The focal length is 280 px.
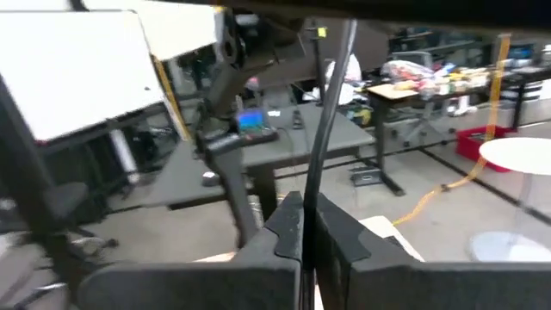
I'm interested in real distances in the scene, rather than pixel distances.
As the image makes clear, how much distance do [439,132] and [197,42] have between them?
2.949 meters

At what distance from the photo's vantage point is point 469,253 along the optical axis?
5.400 feet

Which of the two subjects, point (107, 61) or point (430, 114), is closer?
point (107, 61)

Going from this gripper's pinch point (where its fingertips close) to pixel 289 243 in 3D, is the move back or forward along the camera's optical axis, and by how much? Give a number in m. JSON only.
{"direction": "back", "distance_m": 0.043}

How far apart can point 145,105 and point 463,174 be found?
307.7 cm

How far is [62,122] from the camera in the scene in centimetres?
221.2

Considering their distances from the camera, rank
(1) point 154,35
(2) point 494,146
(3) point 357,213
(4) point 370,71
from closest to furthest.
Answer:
(2) point 494,146, (3) point 357,213, (1) point 154,35, (4) point 370,71

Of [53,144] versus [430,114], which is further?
[430,114]

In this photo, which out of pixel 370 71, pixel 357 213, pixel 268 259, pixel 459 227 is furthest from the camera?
pixel 370 71

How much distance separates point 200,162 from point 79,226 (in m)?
2.098

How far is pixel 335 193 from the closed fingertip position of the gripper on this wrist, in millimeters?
2421

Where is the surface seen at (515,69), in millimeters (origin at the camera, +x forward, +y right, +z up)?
(2247, 1915, 705)

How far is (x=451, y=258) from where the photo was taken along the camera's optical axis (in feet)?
5.365

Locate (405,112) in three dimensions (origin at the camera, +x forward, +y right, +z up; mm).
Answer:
(3469, 1554, 540)

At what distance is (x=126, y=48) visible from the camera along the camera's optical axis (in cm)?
260.2

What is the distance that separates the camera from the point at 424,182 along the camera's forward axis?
2.402 m

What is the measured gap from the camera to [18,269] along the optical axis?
2.135m

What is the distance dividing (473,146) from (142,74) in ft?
10.767

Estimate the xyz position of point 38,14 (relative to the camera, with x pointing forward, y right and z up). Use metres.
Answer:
(2.035, -1.797, 1.045)

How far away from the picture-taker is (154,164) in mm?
3164

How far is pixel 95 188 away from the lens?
8.290 ft

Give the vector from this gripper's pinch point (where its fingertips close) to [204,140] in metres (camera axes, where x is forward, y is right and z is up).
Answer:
(0.410, -0.154, 0.046)

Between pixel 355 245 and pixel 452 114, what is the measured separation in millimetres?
4196

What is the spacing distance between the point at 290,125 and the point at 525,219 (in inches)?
71.12

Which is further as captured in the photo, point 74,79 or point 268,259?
point 74,79

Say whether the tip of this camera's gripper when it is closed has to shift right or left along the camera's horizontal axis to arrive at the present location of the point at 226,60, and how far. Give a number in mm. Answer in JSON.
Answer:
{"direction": "left", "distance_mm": 81}

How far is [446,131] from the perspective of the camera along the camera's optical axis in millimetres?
3213
